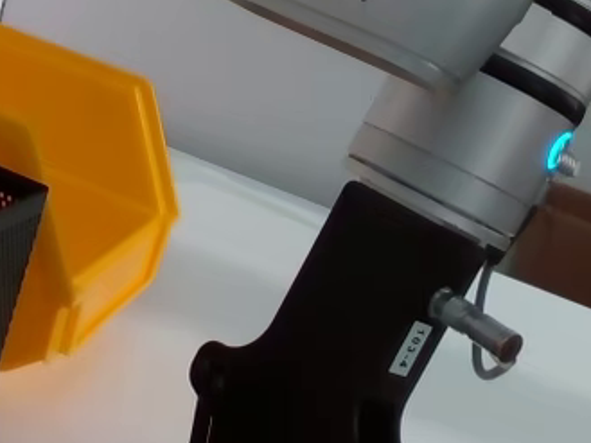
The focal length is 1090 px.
Which one is farther, camera-wise: point (227, 228) or point (261, 74)?
point (261, 74)
400 millimeters — is point (433, 400) closer than that to the camera? (yes/no)
no
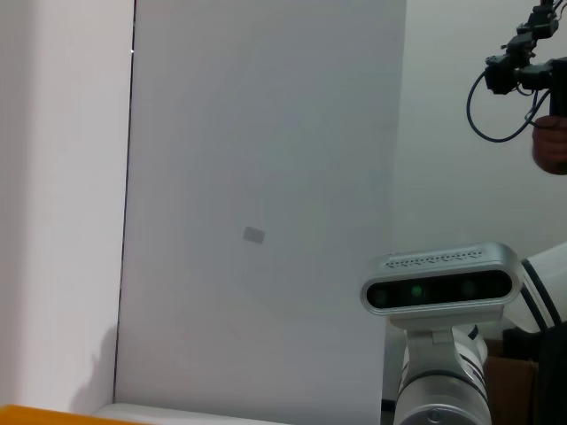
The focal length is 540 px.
Which one is farther, camera-wise: point (70, 230) or point (516, 405)?
point (516, 405)
400 millimeters — is point (233, 56) closer than that to the camera? (yes/no)
no
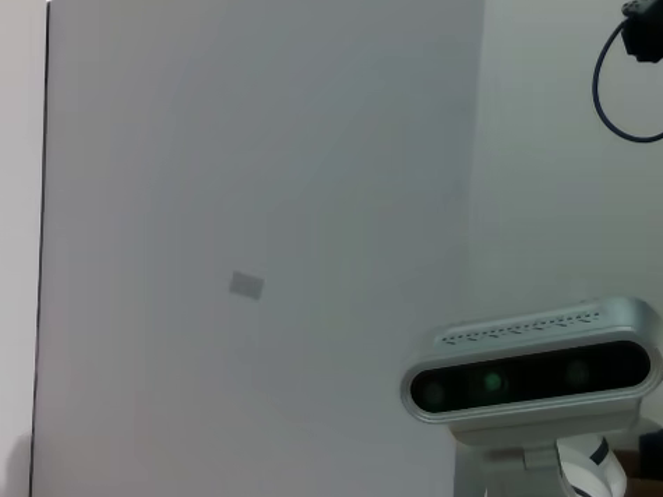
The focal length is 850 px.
Which one is farther, camera-wise: point (642, 150) or point (371, 446)?
point (642, 150)
1600 millimeters — is point (596, 127) closer than that to the camera? (yes/no)
no
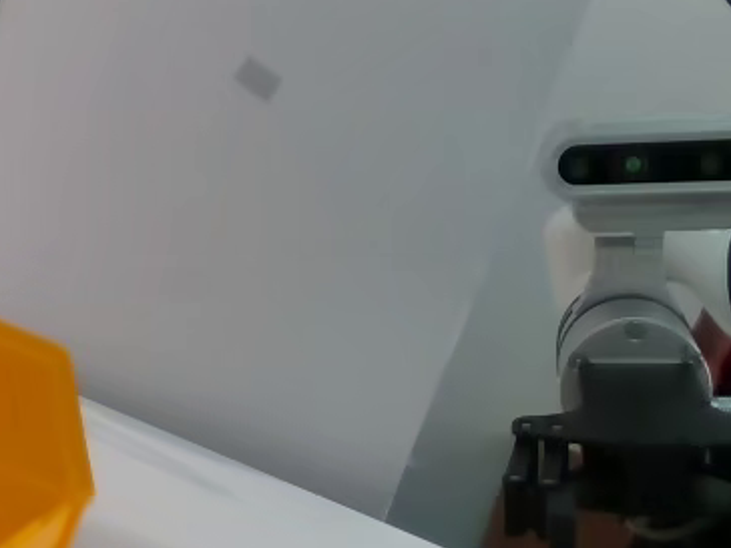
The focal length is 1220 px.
Which one is farther, camera-wise: point (360, 440) or point (685, 59)?
point (685, 59)
1000 millimeters — is point (486, 314) closer than that to the camera? (yes/no)
no
